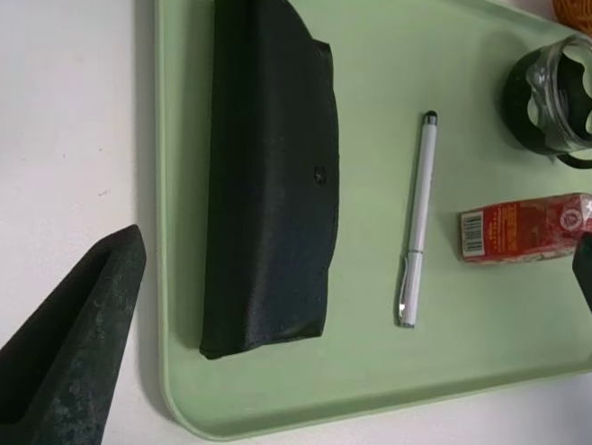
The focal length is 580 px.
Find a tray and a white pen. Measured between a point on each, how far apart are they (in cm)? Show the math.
Tray: at (426, 40), depth ≈ 37.8 cm
White pen: at (415, 254), depth ≈ 35.6 cm
Difference in the image plane ≈ 14.0 cm
Depth difference = 37.8 - 35.6 = 2.2 cm
Straight-line distance = √(difference in the image plane² + depth difference²) = √(14.0² + 2.2²) = 14.2 cm
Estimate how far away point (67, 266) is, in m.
0.254
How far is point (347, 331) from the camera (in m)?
0.333
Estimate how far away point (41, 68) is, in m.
0.251
